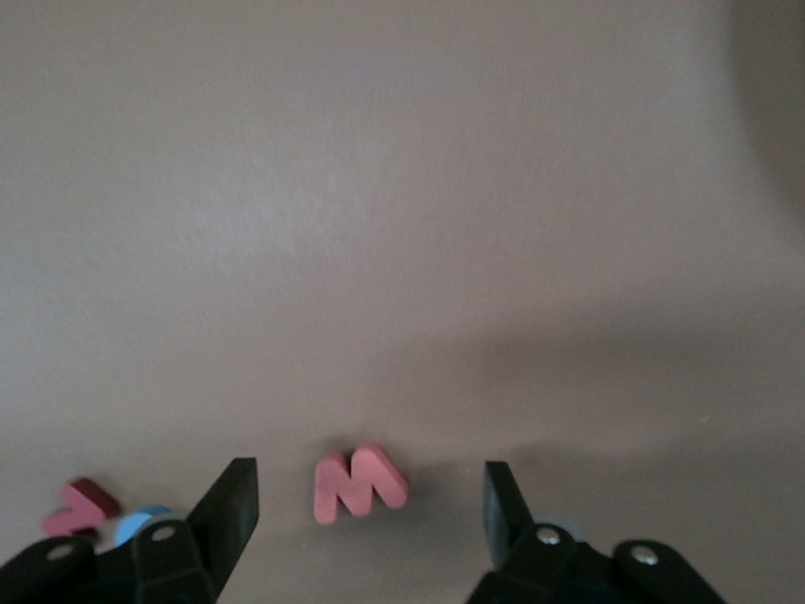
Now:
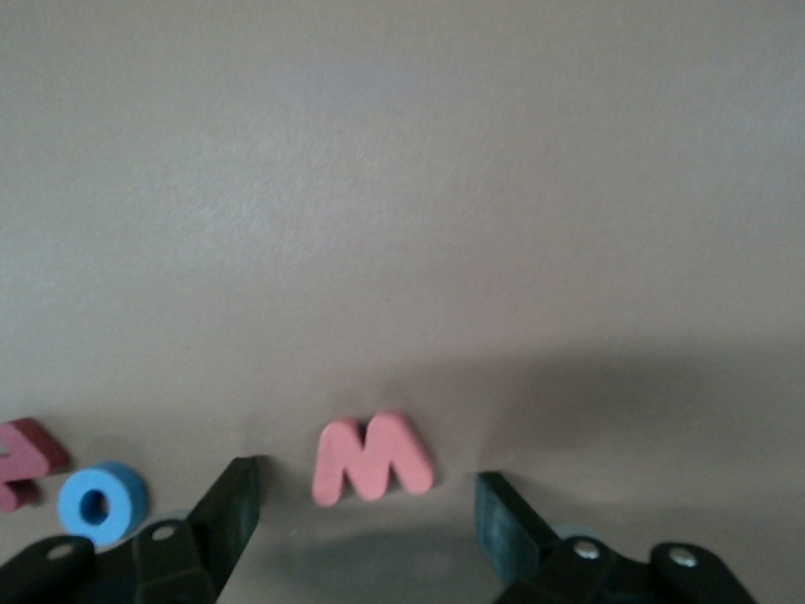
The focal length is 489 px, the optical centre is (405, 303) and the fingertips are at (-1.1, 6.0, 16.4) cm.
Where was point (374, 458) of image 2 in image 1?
[360, 483]
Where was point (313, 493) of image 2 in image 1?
[315, 515]
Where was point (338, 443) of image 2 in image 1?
[330, 474]
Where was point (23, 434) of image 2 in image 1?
[79, 491]
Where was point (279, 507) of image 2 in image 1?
[291, 527]
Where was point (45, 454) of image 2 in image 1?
[100, 506]
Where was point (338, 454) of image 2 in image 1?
[331, 483]
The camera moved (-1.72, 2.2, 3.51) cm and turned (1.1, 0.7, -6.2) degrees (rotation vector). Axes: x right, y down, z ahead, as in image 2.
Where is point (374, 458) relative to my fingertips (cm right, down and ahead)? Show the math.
Same point in image 1: (360, 483)
Lens distortion: small
With the camera's turn undone = (360, 483) rotated by (-1.1, -0.7, 6.2) degrees = (334, 488)
Shift in x = 334 - 374 = -40 px
Pixels from centre = 334 - 405 = -71 px
Depth = (focal length * move right - pixels from centre * move ahead) / shift = (489 * (-1.72) - (-71) * 3.51) / (-40) = (-841.08 - (-249.21)) / (-40) = -591.87 / (-40) = 14.8 cm
Right of the camera = (x - centre x) * depth / focal length = (374 - 405) * 14.8 / 489 = -0.9 cm
Down from the camera = (y - centre y) * depth / focal length = (458 - 303) * 14.8 / 489 = 4.7 cm
From the fingertips = (right, down, depth) - fingertips = (-0.9, 4.7, 14.8) - (-1.1, 6.0, 16.4) = (0.2, -1.3, -1.6) cm
Between the fingers? maybe
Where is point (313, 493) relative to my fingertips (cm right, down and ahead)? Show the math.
Same point in image 1: (315, 515)
Lens distortion: small
With the camera's turn undone = (315, 515) rotated by (-1.1, -0.7, 6.2) degrees = (285, 515)
Shift in x = 285 - 313 = -28 px
Pixels from centre = 285 - 405 = -120 px
Depth = (focal length * move right - pixels from centre * move ahead) / shift = (489 * (-1.72) - (-120) * 3.51) / (-28) = (-841.08 - (-421.2)) / (-28) = -419.88 / (-28) = 15.0 cm
Right of the camera = (x - centre x) * depth / focal length = (313 - 405) * 15.0 / 489 = -2.8 cm
Down from the camera = (y - centre y) * depth / focal length = (493 - 303) * 15.0 / 489 = 5.8 cm
From the fingertips = (right, down, depth) - fingertips = (-2.8, 5.8, 15.0) - (-1.1, 6.0, 16.4) = (-1.7, -0.2, -1.4) cm
Between the fingers? yes
